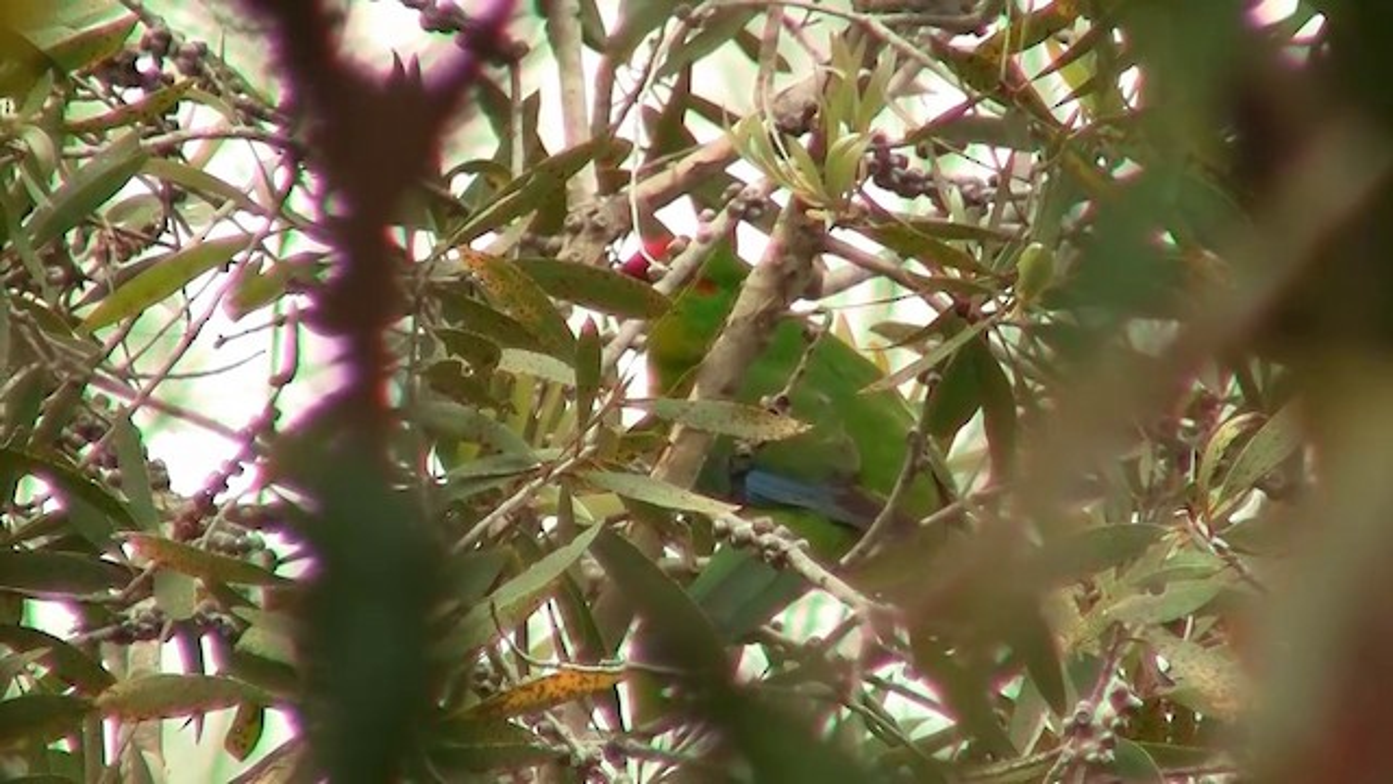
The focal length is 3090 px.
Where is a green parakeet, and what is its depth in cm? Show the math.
Position in the image: (819, 397)
Edges: (680, 295), (902, 517)
Size in pixels = sqrt((902 - 680)^2 + (517 - 295)^2) = 314 px
Real size: about 14.5 cm
Distance = focal length * real size / size in pixels = 3090 * 14.5 / 314 = 142.7 cm
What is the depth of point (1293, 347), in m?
0.487
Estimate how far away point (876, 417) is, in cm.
148.2
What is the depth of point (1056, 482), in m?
0.474
